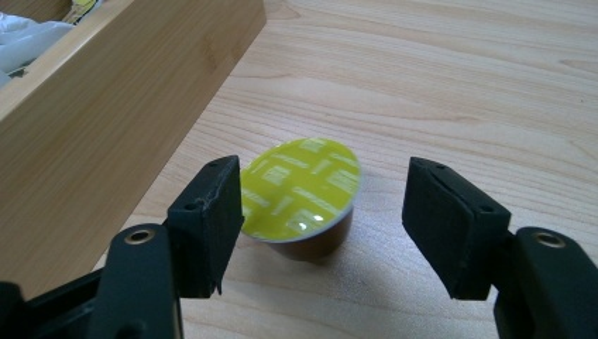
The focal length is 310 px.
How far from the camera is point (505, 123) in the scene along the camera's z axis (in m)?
0.165

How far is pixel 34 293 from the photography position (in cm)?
12.1

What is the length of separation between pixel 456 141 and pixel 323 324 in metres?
0.113

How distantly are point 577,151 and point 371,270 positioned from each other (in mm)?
122

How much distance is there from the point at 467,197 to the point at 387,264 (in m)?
0.074

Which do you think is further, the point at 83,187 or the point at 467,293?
the point at 83,187

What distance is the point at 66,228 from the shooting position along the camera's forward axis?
0.414 ft

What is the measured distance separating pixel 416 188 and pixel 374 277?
6.3 cm

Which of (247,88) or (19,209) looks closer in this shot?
(19,209)

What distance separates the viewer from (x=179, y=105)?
0.555 feet

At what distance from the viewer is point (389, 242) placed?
13.8 cm

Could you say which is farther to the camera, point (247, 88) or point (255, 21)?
point (255, 21)

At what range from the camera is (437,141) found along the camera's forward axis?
16.3 centimetres

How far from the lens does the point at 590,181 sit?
0.144 meters

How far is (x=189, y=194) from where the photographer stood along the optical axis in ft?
0.247

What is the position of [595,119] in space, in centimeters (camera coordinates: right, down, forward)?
(15.7, -2.6, 16.1)

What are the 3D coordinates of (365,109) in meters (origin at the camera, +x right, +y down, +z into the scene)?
(0.039, -0.035, 0.179)

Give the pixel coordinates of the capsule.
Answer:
[299,194]
